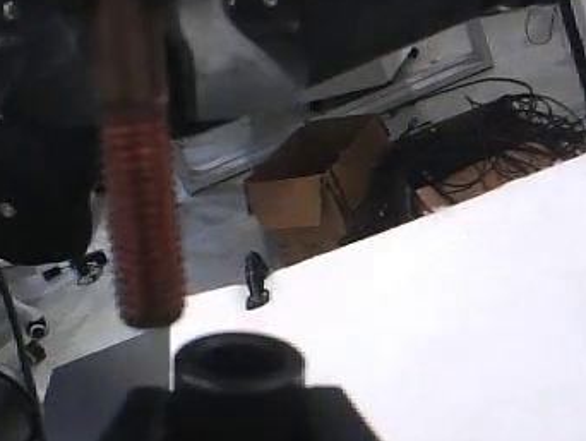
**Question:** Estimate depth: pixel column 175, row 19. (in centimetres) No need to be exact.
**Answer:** It's 10 cm away.

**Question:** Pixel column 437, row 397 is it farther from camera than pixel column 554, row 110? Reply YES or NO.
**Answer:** NO

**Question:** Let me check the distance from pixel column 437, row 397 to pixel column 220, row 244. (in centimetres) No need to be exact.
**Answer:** About 193 cm.

